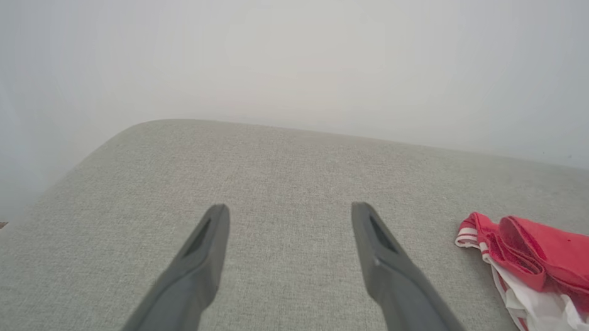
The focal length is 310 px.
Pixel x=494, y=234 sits 25 centimetres from the camera.
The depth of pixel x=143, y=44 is 54 centimetres.
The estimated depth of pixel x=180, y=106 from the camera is 60 centimetres.
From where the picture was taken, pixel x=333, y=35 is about 51 centimetres away.
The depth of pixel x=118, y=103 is 61 centimetres.
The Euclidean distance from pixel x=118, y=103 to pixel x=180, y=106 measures 13 centimetres.
